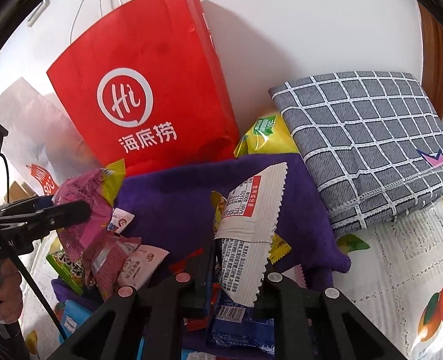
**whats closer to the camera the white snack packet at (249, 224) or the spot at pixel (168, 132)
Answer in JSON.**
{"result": "white snack packet at (249, 224)"}

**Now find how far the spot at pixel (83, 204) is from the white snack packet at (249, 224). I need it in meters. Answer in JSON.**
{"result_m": 0.14}

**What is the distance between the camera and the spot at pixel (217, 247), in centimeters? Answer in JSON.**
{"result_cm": 9}

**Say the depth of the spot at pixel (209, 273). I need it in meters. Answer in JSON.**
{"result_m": 0.08}

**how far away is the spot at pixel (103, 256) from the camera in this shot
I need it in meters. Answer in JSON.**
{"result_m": 0.16}

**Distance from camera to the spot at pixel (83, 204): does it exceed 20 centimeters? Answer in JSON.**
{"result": false}

